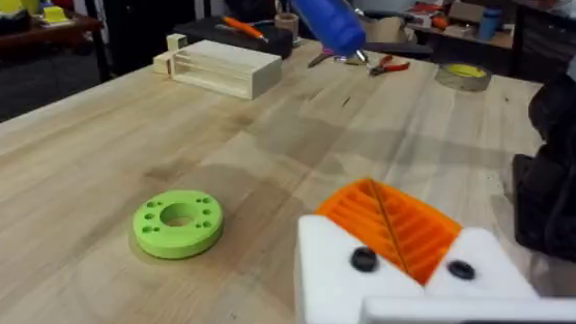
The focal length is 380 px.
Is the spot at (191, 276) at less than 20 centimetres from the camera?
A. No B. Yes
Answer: A.
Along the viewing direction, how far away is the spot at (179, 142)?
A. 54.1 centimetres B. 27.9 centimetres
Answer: A.
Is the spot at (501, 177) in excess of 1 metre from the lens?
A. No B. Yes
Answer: A.
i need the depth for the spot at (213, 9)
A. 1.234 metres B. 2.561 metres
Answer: B.
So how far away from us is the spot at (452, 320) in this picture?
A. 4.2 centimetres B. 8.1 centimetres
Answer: B.
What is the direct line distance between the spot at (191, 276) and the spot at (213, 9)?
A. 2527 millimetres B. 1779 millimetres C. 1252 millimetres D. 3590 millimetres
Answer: A.
